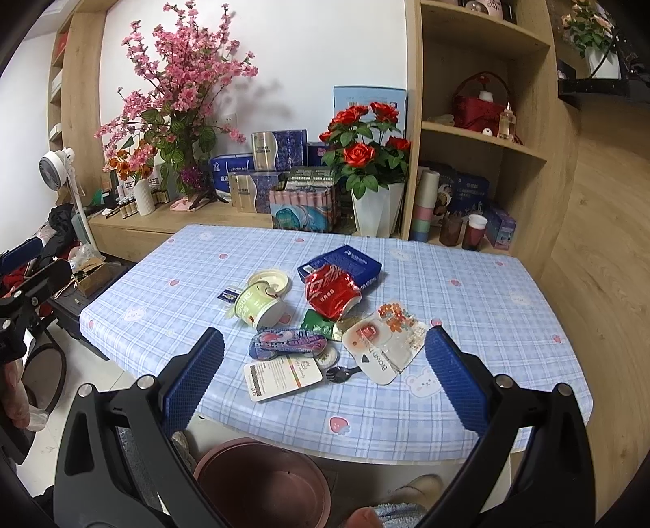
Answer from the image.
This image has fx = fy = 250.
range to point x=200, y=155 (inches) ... 43.7
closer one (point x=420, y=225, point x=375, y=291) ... point x=375, y=291
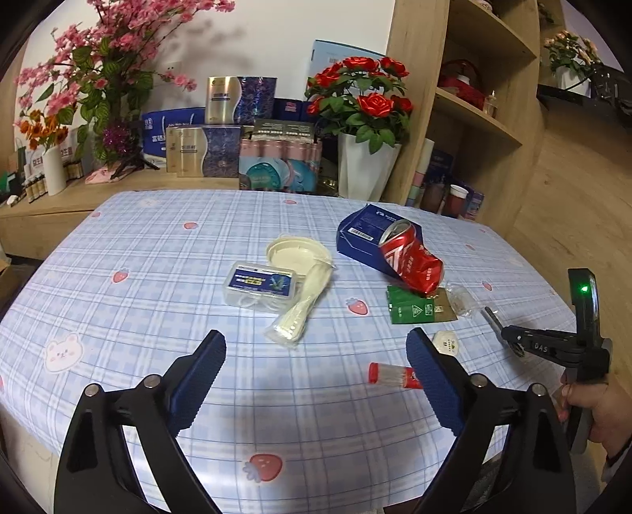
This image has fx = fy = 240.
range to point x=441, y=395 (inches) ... 2.7
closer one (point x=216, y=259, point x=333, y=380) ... point x=333, y=380
